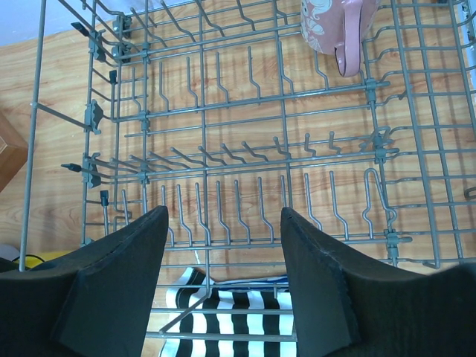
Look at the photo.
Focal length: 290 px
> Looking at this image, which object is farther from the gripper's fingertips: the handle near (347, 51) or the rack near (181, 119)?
The rack.
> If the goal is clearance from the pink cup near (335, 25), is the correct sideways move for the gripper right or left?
Left.
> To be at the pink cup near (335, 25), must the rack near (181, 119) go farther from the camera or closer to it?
Closer.
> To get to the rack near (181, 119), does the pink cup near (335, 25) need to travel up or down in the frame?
Down.
